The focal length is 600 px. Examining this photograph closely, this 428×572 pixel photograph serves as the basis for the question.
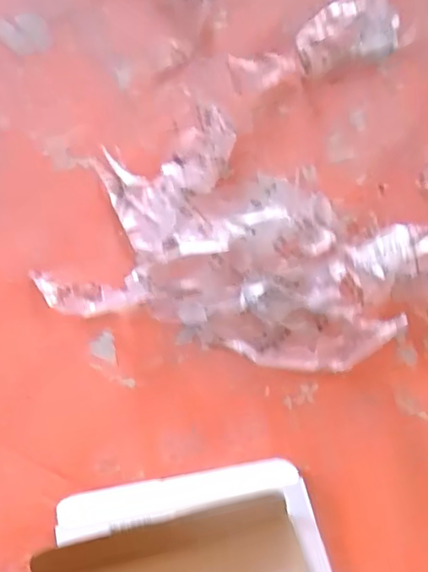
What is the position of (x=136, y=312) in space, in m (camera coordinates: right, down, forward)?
(-0.081, 0.033, 0.635)

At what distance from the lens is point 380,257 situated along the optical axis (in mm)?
616

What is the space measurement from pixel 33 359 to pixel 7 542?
195mm

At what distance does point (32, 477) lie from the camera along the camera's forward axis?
52.4 cm

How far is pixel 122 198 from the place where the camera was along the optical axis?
76.1 cm

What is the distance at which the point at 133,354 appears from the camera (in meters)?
0.617

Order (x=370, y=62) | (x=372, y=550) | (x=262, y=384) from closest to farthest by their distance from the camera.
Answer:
(x=372, y=550)
(x=262, y=384)
(x=370, y=62)

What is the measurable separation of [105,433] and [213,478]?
0.114m

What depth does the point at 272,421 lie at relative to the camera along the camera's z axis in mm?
571

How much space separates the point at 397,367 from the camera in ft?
1.992

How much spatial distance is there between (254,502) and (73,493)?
0.540ft

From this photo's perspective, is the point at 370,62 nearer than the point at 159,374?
No

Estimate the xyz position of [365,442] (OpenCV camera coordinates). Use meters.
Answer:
(0.146, 0.153, 0.562)

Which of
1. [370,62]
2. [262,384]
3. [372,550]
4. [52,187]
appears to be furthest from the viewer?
[370,62]

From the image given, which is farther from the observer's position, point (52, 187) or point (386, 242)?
point (52, 187)

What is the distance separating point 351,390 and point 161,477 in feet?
0.685

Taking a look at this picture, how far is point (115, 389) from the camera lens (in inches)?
23.22

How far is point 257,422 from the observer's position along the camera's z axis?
1.872 ft

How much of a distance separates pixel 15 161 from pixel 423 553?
0.675 m

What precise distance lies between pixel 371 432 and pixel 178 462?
190mm

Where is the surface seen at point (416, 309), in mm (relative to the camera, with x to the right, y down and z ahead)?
(212, 31, 641)

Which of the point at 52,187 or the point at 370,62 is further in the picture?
the point at 370,62

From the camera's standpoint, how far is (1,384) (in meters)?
0.589
